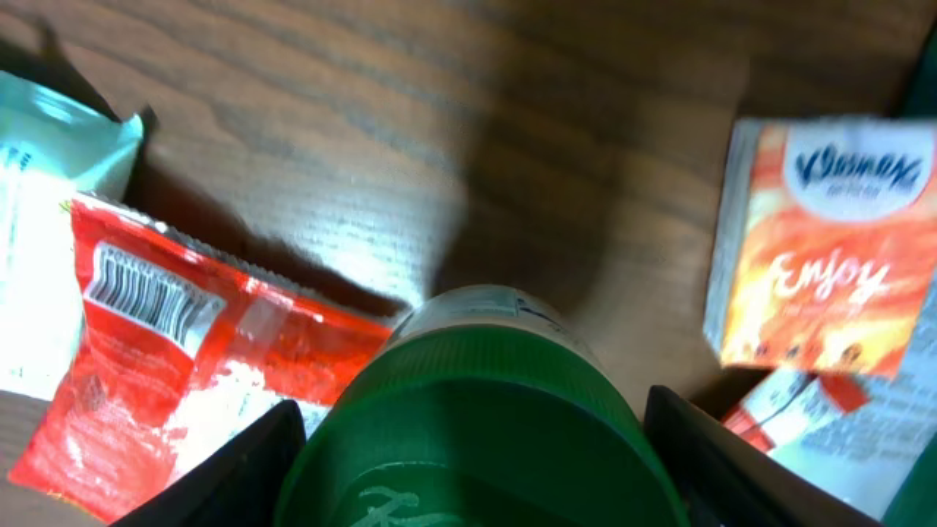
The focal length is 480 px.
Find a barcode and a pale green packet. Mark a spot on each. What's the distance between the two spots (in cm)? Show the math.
Barcode: at (135, 287), depth ≈ 15.3 cm
Pale green packet: at (66, 147), depth ≈ 14.7 cm
Difference across the image ≈ 4.7 cm
Depth difference = 15.3 − 14.7 = 0.6 cm
Distance = √(difference across the image² + depth difference²) = √(4.7² + 0.6²) = 4.7 cm
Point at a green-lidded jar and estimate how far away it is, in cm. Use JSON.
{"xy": [479, 431], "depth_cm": 7.1}
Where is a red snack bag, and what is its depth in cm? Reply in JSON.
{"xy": [210, 343], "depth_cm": 15.2}
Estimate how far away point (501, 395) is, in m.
0.071
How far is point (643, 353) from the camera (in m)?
0.179
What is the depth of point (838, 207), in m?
0.127
